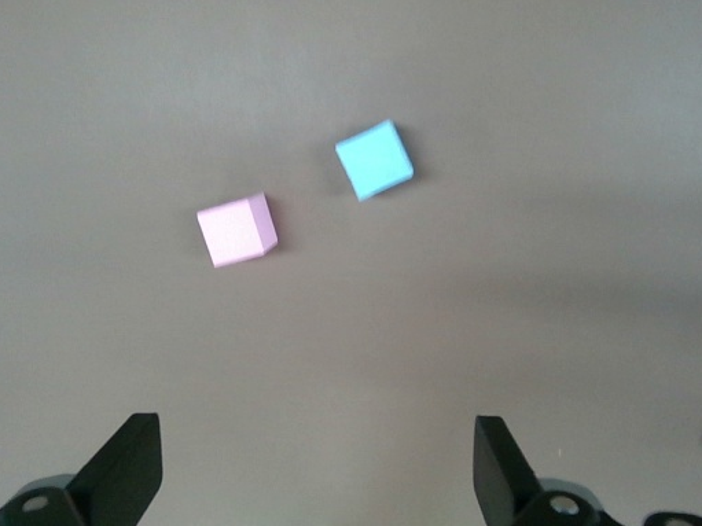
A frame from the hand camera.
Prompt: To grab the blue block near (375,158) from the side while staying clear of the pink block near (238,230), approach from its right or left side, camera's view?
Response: right

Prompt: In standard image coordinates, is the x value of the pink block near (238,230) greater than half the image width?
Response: no

